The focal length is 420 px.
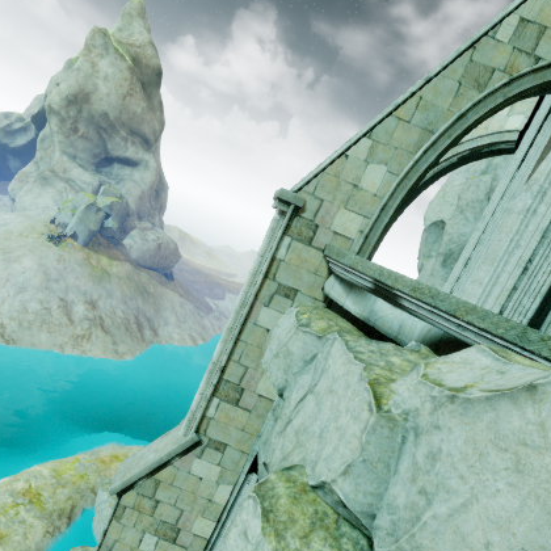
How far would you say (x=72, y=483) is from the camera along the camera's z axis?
1837cm

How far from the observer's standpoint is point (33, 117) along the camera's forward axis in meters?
52.6

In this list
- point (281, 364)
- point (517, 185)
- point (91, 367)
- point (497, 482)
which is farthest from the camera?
point (91, 367)

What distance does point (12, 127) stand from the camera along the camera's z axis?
55852 mm

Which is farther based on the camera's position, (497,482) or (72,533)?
(72,533)

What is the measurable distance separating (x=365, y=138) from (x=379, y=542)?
5.93 m

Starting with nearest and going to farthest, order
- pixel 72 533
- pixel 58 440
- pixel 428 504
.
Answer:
pixel 428 504 < pixel 72 533 < pixel 58 440

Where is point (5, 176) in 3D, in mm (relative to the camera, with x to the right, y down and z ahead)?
(-38084, -13999, 54850)

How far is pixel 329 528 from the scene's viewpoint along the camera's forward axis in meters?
3.48

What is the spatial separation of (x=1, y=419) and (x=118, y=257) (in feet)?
63.6

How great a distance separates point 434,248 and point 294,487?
18.5 m

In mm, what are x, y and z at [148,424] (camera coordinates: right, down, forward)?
(-10341, 12051, 32548)

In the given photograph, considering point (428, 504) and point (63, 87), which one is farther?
point (63, 87)

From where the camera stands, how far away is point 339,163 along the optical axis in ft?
24.1

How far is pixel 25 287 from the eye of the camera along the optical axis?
1199 inches

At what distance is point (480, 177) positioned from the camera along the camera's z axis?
60.3 ft

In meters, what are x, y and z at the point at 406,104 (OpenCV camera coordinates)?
(2.06, -2.79, 7.29)

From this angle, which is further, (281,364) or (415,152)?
(415,152)

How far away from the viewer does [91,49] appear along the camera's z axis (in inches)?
1741

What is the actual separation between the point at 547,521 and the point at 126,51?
54452 mm

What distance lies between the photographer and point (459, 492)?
9.12 feet

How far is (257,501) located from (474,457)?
1729 mm

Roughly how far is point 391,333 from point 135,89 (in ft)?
163
